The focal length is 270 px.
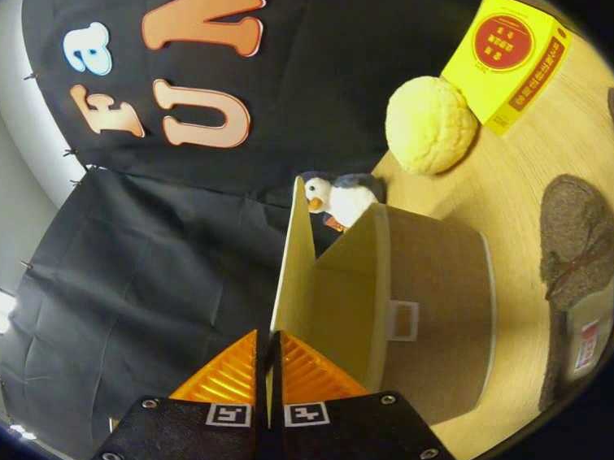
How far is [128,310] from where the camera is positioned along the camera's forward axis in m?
0.731

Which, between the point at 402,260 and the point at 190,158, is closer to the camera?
the point at 402,260

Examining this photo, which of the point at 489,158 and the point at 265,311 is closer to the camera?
the point at 489,158

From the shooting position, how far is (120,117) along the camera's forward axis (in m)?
0.715

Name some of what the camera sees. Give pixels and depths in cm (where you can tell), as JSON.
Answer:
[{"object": "yellow carton", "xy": [507, 61]}, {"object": "small plush penguin", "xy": [343, 199], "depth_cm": 57.1}, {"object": "storage box", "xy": [441, 300], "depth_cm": 20.8}, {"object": "wooden table", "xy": [507, 187]}]

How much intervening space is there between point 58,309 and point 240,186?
945 millimetres

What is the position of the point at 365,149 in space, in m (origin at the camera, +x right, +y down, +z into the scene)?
(0.181, -0.274, 0.755)

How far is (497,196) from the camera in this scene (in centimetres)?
28.1

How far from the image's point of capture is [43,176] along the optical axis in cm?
136.3

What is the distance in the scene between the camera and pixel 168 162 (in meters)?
0.962

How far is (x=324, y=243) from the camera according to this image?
3.524 ft

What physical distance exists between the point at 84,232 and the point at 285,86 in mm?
1023

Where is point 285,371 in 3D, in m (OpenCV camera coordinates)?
(-0.007, 0.072, 0.103)

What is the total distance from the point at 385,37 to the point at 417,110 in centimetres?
29.3

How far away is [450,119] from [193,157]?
0.888 meters

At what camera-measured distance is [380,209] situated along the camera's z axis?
24.1 cm

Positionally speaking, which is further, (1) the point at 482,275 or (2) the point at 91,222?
(2) the point at 91,222

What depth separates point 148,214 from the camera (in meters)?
0.989
